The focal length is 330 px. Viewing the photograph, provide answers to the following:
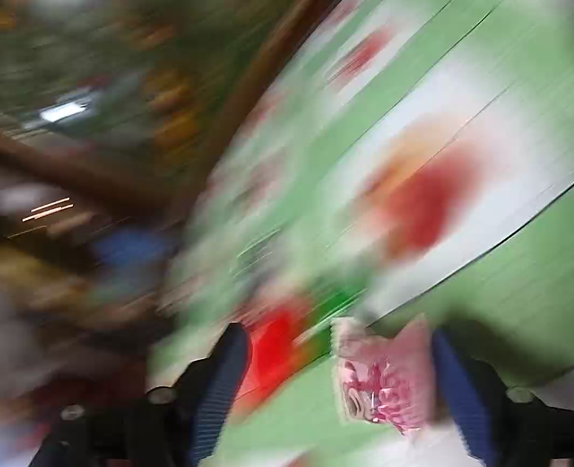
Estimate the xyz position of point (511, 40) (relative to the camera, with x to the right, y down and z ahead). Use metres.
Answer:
(0.117, -0.108, 0.128)

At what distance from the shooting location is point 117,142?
141.8 centimetres

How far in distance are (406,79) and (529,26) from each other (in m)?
0.100

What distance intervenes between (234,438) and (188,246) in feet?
1.914

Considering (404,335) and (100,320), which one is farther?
(100,320)

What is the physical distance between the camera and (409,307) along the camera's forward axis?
0.475 ft

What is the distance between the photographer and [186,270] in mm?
723

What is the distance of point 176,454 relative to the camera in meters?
0.066

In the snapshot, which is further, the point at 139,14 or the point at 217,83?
the point at 217,83

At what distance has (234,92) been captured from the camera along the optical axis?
126.1 cm

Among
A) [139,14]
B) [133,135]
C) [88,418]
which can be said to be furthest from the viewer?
[133,135]

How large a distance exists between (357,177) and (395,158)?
3.7cm

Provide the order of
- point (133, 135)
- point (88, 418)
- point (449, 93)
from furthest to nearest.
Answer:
point (133, 135), point (449, 93), point (88, 418)

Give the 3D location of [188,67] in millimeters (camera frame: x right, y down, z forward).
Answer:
(-414, -653, 1176)

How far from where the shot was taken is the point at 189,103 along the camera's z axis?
50.61 inches

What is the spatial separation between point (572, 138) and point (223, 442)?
360mm

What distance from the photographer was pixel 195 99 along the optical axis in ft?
4.193

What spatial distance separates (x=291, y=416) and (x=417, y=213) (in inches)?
6.00

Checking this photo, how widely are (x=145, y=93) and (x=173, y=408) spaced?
4.743 ft

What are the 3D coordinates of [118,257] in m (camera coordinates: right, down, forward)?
(-0.985, 0.132, 1.758)

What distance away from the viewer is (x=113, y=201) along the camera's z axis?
1.701m

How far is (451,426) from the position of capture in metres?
0.101

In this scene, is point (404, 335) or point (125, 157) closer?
point (404, 335)
